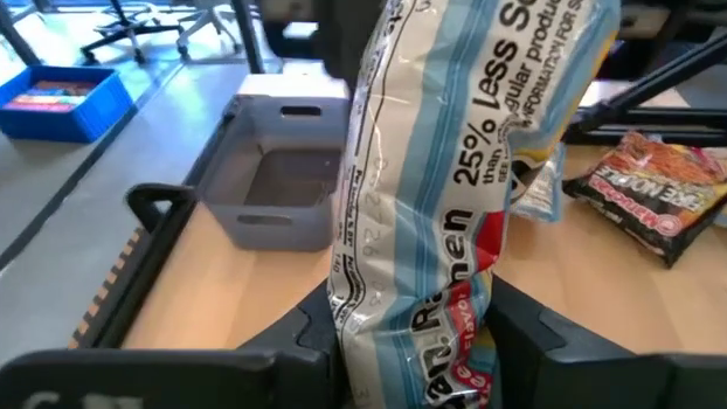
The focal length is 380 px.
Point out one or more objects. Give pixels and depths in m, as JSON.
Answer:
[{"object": "dark maroon packet", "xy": [657, 192], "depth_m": 0.405}]

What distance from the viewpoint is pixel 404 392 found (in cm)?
6.3

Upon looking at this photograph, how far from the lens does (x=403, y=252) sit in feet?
0.200

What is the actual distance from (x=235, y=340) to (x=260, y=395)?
0.362 metres

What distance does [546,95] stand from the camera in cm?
6.0

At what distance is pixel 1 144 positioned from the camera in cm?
206.0

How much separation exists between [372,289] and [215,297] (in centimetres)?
37.6

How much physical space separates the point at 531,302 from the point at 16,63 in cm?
339.9

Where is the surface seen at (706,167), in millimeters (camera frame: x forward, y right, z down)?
(402, 374, -40)

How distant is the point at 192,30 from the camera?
9.151 ft

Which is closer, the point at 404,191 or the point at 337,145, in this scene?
the point at 404,191

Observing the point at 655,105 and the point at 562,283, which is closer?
the point at 562,283

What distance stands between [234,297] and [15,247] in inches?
68.54

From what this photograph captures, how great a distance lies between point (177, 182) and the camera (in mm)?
1790

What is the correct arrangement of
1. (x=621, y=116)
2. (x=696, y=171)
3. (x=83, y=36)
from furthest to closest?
1. (x=83, y=36)
2. (x=621, y=116)
3. (x=696, y=171)

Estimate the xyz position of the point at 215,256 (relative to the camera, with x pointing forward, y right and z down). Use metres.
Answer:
(0.430, -0.167, 0.059)

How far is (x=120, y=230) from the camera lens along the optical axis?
1596 mm

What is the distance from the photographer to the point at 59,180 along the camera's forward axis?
6.047 feet
